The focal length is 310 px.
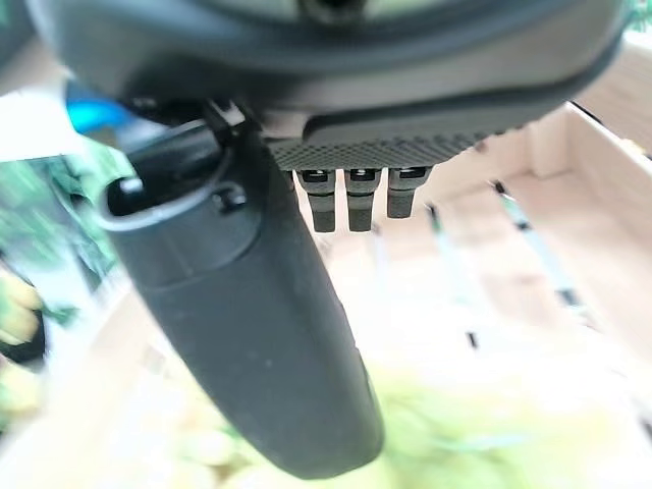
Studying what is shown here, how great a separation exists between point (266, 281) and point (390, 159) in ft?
0.143

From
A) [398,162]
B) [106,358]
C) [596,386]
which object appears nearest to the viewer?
[398,162]

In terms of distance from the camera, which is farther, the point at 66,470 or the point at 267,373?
the point at 66,470

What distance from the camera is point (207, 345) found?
0.212 feet

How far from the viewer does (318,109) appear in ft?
0.176

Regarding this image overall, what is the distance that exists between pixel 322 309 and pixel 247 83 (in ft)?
0.163

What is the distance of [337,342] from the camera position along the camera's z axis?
0.081 m

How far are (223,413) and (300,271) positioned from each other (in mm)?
41

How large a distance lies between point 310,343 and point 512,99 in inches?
2.49

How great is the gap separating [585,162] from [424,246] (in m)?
0.152

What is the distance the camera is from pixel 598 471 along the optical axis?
15.3 cm

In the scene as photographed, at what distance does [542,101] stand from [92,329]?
0.351 metres

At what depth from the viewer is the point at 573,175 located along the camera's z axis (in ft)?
0.944

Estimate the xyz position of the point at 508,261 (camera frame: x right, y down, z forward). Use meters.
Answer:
(0.161, 0.007, 0.268)

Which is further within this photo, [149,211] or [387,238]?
[387,238]

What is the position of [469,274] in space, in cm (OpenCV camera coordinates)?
(13.2, 1.9, 27.9)

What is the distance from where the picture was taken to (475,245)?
0.296 meters

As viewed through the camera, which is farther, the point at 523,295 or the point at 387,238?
the point at 387,238

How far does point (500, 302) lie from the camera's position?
24.7 cm

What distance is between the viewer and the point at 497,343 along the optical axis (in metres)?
0.226

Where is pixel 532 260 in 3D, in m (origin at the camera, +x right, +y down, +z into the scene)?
(0.175, 0.006, 0.258)

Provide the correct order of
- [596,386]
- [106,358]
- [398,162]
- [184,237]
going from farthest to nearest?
[106,358] → [596,386] → [398,162] → [184,237]

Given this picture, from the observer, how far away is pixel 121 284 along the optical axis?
32.1 centimetres
